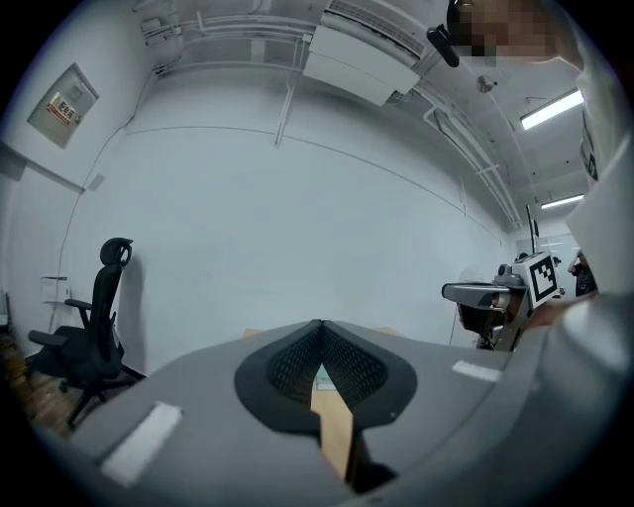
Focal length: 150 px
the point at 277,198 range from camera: 923 millimetres
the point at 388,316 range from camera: 1089 millimetres
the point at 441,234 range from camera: 1389 millimetres
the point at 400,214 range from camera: 1212 millimetres
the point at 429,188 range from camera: 1401 millimetres
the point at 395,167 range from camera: 1262 millimetres
